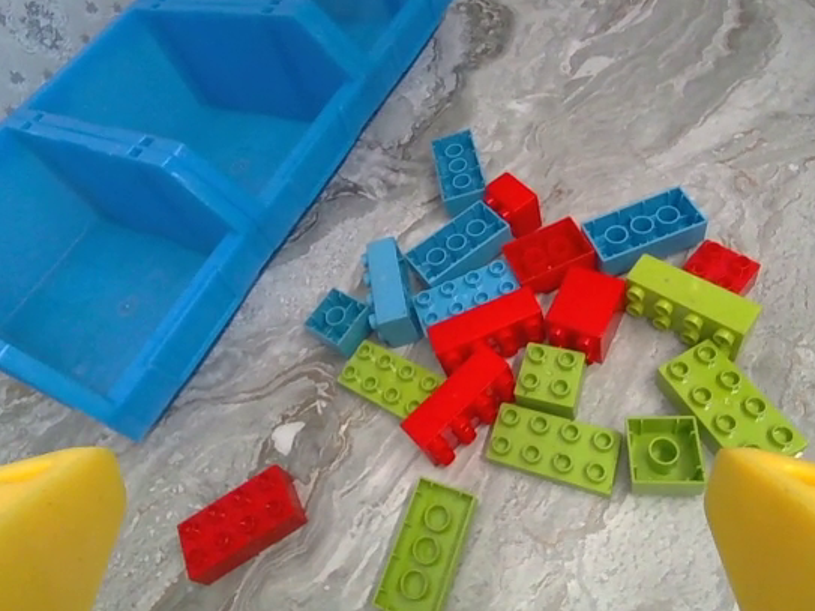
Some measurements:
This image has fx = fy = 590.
Question: Would nudging the blue brick at x=661, y=225 leftward in the camera's view give it more room from the green brick at x=424, y=559?
Answer: no

Question: After mirroring the image horizontally, which of the two has the smaller x coordinate, the green brick at x=424, y=559 or the blue brick at x=661, y=225?
Answer: the blue brick

Question: If I poke the red lego at x=254, y=515 on its left side, will it slide toward the centre of the photo?
Answer: yes

Question: If a wipe transition reveals the image starting from the right edge, is the gripper revealed after or before the red lego at x=254, y=515?
Answer: before

